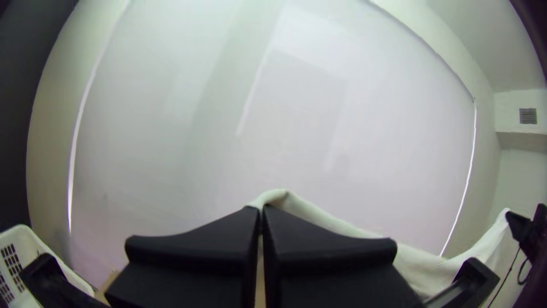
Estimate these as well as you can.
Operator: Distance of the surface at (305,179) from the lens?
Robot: About 56.4 cm.
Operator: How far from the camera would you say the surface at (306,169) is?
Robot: About 56.2 cm.
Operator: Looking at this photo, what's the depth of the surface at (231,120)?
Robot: About 53.9 cm.
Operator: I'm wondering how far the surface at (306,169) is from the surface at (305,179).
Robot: About 2.9 cm.
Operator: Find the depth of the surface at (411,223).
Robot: About 61.2 cm.
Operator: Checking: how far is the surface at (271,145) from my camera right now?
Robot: About 55.1 cm.
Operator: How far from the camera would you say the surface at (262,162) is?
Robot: About 55.1 cm.
